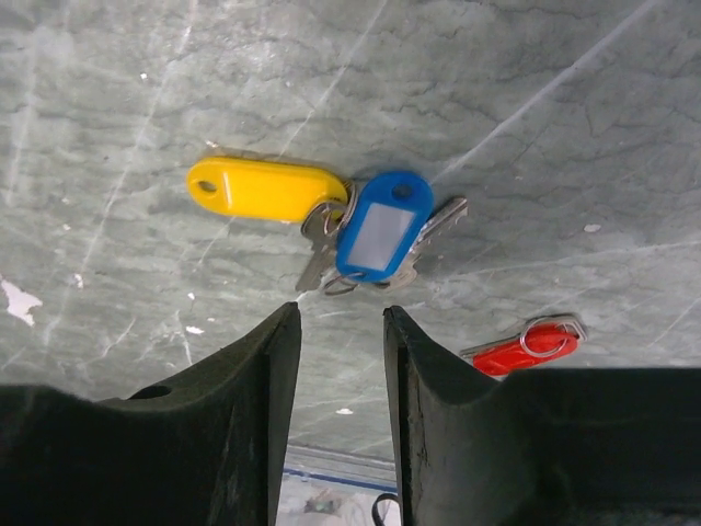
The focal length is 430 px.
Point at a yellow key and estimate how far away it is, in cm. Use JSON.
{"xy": [227, 185], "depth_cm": 13.0}
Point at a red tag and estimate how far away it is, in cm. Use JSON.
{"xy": [549, 340], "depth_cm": 17.4}
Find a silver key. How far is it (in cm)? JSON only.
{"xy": [446, 218], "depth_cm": 13.6}
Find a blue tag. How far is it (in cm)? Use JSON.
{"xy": [395, 203], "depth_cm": 12.8}
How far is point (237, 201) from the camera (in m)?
0.135
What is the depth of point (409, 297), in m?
0.169
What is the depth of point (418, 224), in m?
0.134
